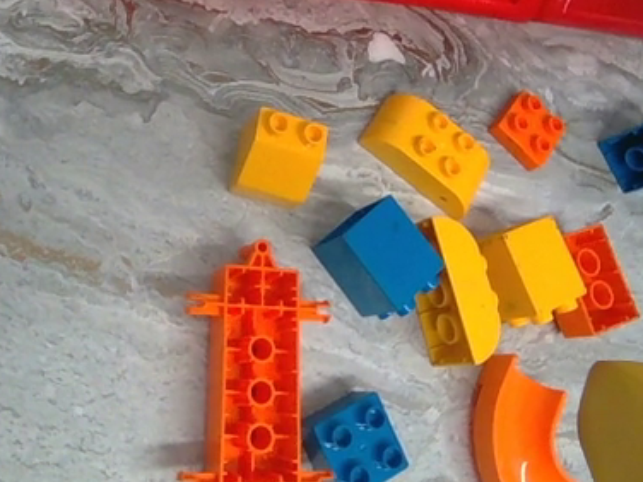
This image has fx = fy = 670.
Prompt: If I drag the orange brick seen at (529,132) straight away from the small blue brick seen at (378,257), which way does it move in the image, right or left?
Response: Right

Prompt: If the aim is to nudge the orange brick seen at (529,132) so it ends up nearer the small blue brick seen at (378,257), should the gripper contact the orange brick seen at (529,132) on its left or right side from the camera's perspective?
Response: Right

